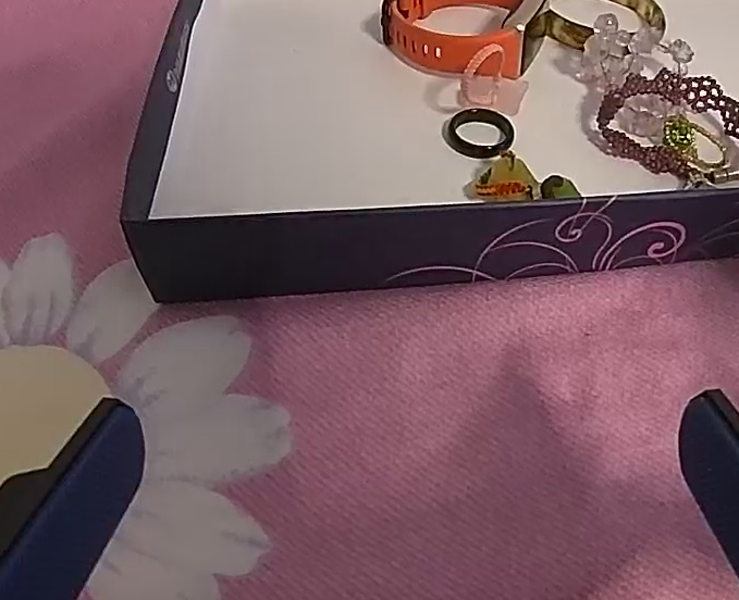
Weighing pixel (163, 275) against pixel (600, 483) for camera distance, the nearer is pixel (600, 483).
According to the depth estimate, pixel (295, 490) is 14.6 cm from the camera.
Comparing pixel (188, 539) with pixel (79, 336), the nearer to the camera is pixel (188, 539).
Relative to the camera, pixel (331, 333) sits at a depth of 17.1 cm.
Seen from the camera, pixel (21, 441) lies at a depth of 15.0 cm.
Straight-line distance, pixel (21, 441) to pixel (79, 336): 3.4 cm.
